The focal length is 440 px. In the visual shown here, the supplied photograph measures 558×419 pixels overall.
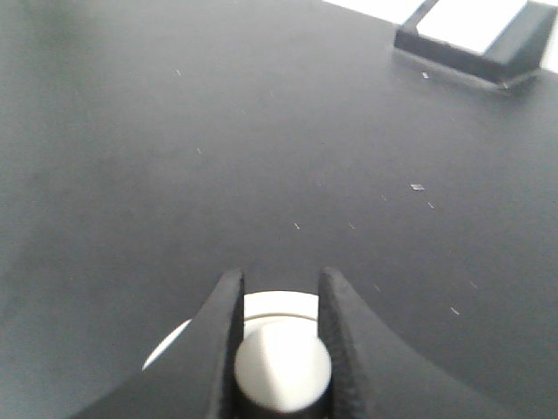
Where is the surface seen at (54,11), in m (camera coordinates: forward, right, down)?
(0.651, -0.334, -0.295)

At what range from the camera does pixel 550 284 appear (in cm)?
25.6

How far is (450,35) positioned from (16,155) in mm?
449

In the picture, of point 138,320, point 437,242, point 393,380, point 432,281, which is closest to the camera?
point 393,380

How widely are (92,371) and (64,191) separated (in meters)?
0.151

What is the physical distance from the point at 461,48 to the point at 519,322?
0.346 m

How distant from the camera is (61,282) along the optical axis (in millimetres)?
248

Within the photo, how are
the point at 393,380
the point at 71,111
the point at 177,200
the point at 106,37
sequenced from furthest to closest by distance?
1. the point at 106,37
2. the point at 71,111
3. the point at 177,200
4. the point at 393,380

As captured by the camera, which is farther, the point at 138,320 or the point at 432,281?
the point at 432,281

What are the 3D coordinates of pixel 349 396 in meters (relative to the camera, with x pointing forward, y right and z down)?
(0.075, 0.012, 0.031)

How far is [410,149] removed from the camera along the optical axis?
365mm

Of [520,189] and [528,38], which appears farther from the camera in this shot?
[528,38]

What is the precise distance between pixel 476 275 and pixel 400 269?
0.142 ft

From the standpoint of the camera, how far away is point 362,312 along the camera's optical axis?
0.310ft

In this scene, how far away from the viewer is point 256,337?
0.098 meters

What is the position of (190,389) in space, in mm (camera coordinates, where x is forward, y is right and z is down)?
(68, -13, 27)

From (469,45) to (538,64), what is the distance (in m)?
0.091

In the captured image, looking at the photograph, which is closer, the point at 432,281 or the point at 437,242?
the point at 432,281

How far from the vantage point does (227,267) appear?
25.9 cm

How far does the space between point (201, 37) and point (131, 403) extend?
1.886ft

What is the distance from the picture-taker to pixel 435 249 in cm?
27.5

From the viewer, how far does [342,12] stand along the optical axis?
0.667 m

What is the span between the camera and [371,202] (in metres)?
0.309
